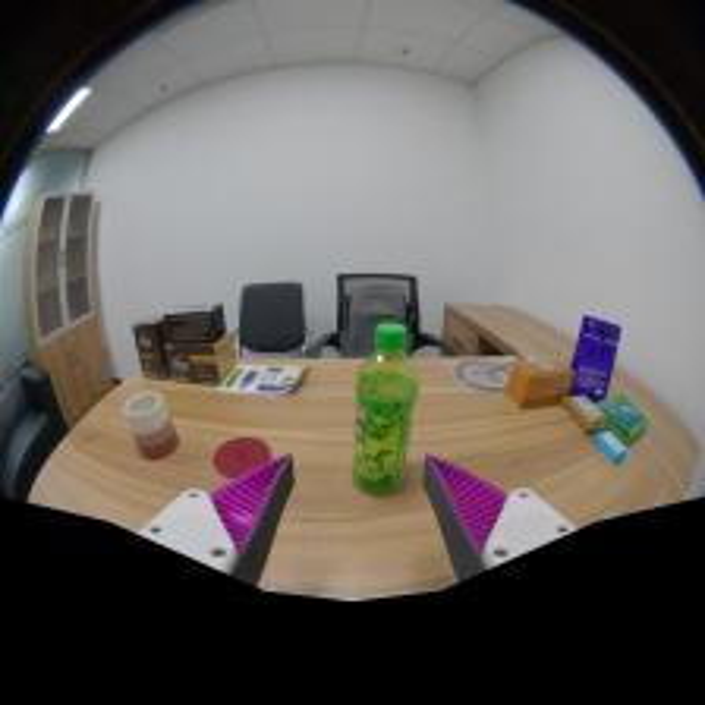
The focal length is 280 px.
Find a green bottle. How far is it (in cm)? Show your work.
Location: (382, 413)
Edge pixels: (355, 407), (409, 410)
Apparent size = sqrt((409 - 355)^2 + (410 - 407)^2) = 54 px
Real size: about 5.2 cm
Depth = focal length * real size / apparent size = 280 * 5.2 / 54 = 27.0 cm
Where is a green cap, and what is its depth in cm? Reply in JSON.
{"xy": [391, 335], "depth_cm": 24.2}
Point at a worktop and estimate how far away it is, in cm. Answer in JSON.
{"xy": [332, 542], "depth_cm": 23.4}
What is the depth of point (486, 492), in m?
0.096
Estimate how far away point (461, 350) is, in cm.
123.4
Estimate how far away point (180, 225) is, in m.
1.485
